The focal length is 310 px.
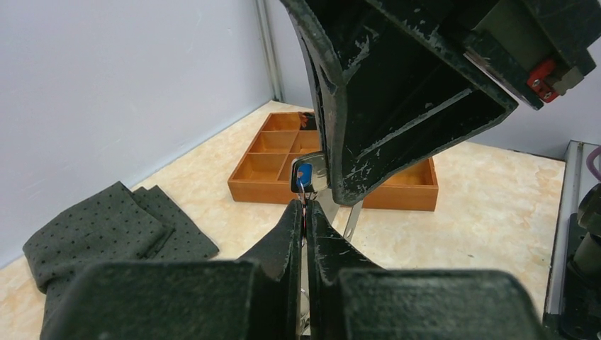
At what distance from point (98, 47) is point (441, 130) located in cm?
64.8

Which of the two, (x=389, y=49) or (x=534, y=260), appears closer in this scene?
(x=389, y=49)

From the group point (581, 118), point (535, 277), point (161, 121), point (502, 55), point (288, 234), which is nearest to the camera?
point (502, 55)

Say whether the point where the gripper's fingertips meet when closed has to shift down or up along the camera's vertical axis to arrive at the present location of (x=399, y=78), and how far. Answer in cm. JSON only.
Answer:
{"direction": "up", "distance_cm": 4.9}

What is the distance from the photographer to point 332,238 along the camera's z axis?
0.323 ft

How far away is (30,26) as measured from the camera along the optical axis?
18.66 inches

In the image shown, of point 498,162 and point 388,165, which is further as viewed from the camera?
point 498,162

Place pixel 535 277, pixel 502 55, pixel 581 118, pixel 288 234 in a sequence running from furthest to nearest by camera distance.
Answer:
1. pixel 581 118
2. pixel 535 277
3. pixel 288 234
4. pixel 502 55

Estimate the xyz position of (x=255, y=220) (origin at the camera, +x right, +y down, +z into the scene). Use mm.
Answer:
(-85, 86, 520)

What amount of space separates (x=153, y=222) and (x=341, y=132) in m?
0.465

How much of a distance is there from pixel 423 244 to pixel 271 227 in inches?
9.22

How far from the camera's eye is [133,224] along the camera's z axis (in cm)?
48.4

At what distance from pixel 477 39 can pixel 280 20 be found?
2.728 feet

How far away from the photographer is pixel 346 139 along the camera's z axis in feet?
0.363

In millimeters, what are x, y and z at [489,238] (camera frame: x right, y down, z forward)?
(261, 97, 431)

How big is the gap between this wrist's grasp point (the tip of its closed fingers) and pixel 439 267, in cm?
33.1

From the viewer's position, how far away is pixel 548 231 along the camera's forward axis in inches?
16.80

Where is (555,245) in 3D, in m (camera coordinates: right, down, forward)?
(0.335, 0.101, 0.405)

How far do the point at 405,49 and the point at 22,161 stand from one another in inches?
25.94

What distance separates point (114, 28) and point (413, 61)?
0.652 metres

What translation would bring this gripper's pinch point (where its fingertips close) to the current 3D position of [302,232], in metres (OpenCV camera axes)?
(-0.001, 0.003, -0.040)

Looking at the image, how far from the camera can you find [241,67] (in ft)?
2.707

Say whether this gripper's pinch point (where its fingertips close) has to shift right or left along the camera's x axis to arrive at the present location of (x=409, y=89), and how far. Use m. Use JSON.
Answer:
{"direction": "right", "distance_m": 0.035}

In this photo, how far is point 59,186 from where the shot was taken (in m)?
0.564

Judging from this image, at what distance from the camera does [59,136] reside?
0.543m

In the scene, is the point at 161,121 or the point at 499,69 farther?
the point at 161,121

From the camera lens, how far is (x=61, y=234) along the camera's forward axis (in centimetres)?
46.0
